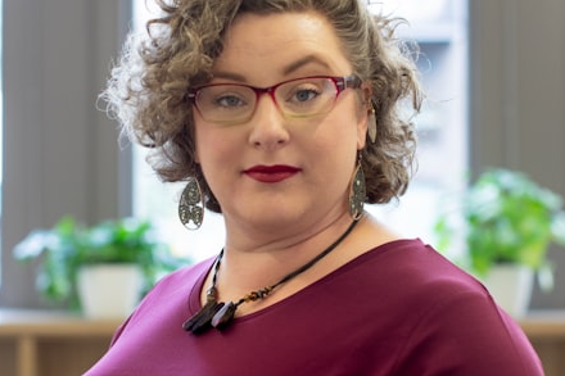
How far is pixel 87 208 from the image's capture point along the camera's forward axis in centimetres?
383

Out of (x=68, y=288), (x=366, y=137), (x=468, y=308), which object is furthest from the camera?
(x=68, y=288)

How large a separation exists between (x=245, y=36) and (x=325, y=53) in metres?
0.09

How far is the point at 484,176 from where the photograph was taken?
3.57 metres

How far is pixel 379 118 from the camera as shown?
4.62ft

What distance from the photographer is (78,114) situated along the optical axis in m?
3.83

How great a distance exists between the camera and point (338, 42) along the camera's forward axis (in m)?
1.32

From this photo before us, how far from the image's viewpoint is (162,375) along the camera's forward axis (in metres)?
1.30

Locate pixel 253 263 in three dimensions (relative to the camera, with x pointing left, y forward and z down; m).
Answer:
(0.03, 1.38, 0.09)

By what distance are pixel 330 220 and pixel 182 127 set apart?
0.69 feet

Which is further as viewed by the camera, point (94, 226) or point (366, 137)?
point (94, 226)

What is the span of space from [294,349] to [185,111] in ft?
1.06

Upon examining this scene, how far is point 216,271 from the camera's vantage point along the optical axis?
147 cm

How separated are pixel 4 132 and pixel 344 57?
2.73 meters

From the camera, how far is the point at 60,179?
3.82 meters

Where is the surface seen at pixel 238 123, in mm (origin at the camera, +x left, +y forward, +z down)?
(48, 1295, -70)

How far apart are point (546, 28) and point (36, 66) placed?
5.38 ft

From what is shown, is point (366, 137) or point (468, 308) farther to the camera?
point (366, 137)

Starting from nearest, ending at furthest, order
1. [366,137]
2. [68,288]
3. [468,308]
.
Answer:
[468,308] → [366,137] → [68,288]

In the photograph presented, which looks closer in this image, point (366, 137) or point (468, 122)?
point (366, 137)

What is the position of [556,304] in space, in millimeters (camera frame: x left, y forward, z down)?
(-871, 3763, 372)

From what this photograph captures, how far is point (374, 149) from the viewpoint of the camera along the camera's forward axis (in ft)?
4.64

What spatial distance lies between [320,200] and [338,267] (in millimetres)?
77
